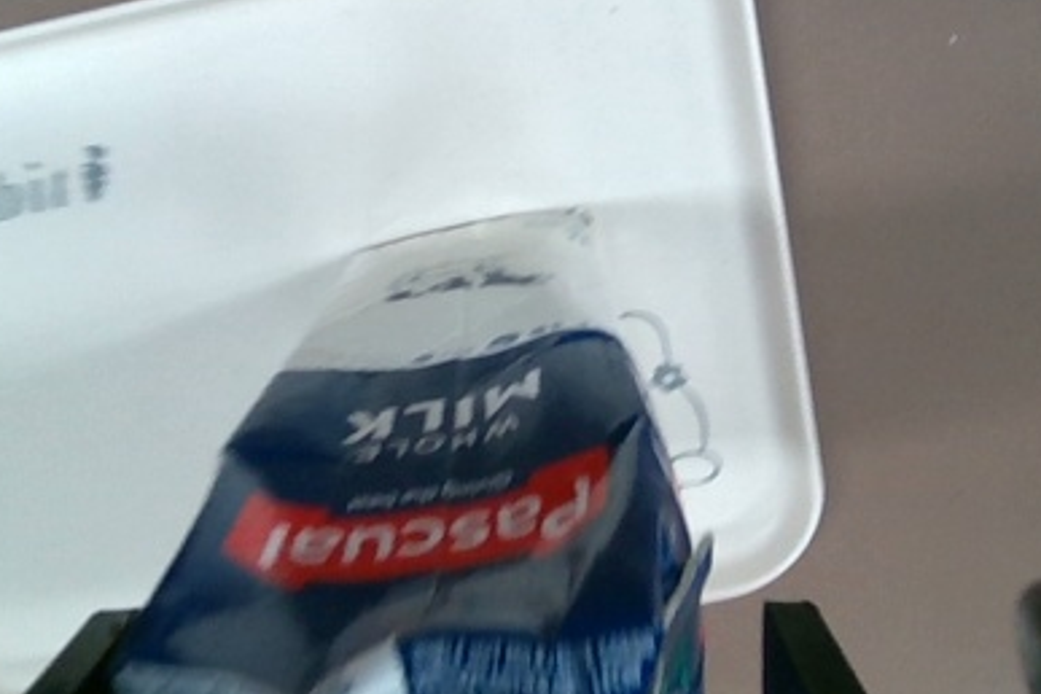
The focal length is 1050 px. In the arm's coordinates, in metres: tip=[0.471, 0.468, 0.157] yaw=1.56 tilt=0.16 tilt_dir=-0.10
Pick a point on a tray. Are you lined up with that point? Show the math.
Tray: pixel (197, 216)
Where the gripper would land: (491, 295)
Error right in the image ~ -0.085 m
Error up in the image ~ 0.028 m
Image right, in the arm's axes = (cos(yaw), sin(yaw)) = (cos(1.56), sin(1.56)) = (0.011, 1.000)
Image up, in the arm's axes = (-sin(yaw), cos(yaw)) = (-1.000, 0.011)
Move = error right * image right + error up * image up = -0.085 * (0.011, 1.000) + 0.028 * (-1.000, 0.011) = (-0.029, -0.085) m
Target = tip + move = (0.471, 0.468) + (-0.029, -0.085) = (0.442, 0.383) m
Distance to move = sqrt((-0.029)**2 + (-0.085)**2) = 0.090 m
Lined up (within 0.02 m)? 0.090 >= 0.02, so no
